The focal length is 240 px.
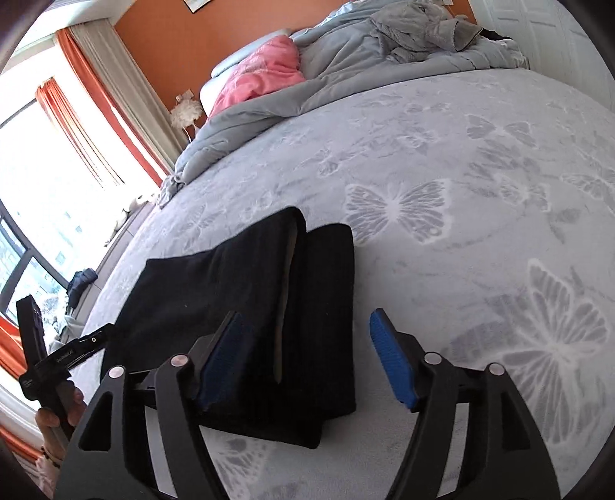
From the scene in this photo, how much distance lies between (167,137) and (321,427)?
7.478ft

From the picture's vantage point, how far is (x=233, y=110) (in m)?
0.742

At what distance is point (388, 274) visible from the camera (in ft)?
0.620

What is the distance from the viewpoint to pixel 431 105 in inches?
15.32

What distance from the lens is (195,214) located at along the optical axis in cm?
51.1

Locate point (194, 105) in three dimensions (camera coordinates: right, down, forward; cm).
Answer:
(-92.3, -118.9, 153.9)

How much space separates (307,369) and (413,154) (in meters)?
0.299

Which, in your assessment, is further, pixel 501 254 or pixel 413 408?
pixel 501 254

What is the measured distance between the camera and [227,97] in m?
0.892

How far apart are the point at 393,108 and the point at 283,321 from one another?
20.54 inches

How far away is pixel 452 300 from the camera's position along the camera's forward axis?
0.479 feet

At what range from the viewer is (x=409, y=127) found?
35.1 cm

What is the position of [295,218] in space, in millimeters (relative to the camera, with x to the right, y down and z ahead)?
(-12, -34, 255)

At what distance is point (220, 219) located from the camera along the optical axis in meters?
0.416

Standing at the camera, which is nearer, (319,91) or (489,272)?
(489,272)

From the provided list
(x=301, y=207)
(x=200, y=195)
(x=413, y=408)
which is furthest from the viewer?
(x=200, y=195)

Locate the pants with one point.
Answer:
(245, 308)

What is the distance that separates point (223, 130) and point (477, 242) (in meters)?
0.869
